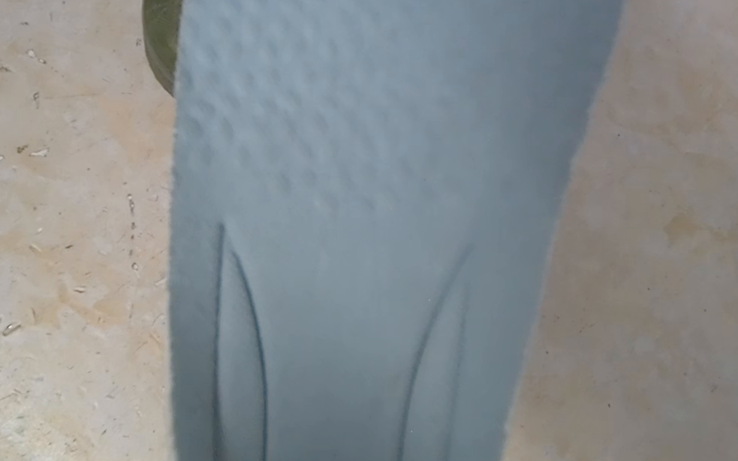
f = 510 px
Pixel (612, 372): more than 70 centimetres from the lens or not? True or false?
false
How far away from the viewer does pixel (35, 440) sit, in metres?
0.228 metres
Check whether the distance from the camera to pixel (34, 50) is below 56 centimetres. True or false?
true
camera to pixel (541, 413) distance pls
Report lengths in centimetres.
27.7 centimetres
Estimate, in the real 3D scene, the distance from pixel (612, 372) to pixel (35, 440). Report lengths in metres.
0.288 metres
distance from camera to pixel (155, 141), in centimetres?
24.4 centimetres
